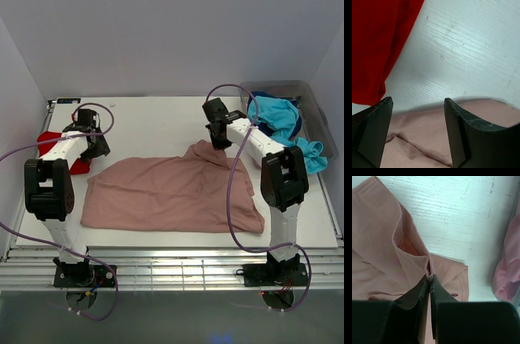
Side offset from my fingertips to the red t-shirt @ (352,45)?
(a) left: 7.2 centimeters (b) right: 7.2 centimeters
(a) left: 7.2 centimeters
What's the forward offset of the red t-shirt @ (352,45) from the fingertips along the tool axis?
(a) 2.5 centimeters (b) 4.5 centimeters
(b) 4.5 centimeters
